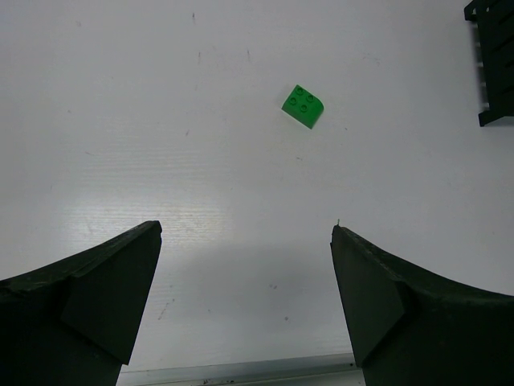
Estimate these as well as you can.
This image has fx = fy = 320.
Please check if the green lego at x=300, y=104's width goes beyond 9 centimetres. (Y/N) N.
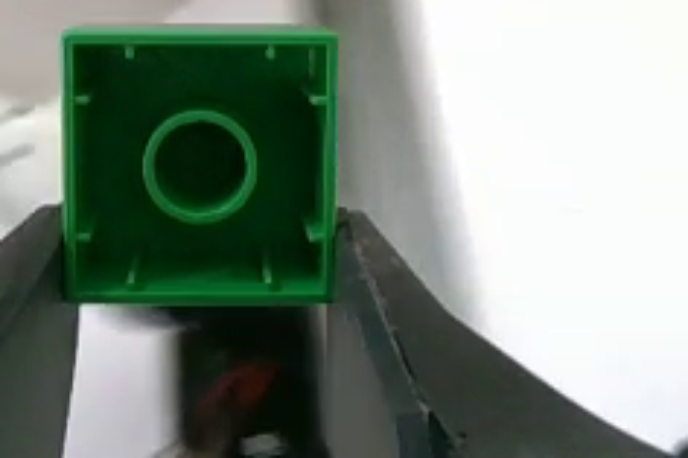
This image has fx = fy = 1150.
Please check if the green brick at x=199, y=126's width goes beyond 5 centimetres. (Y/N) N.
